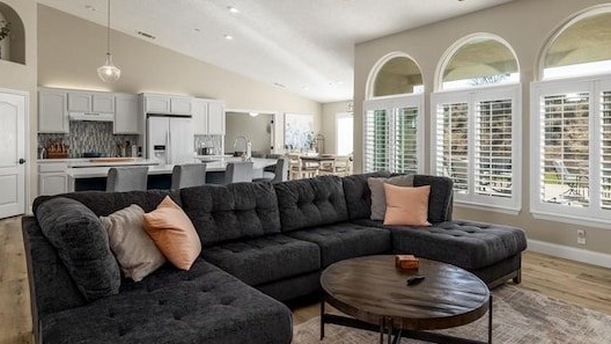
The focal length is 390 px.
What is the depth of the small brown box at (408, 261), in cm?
239.8
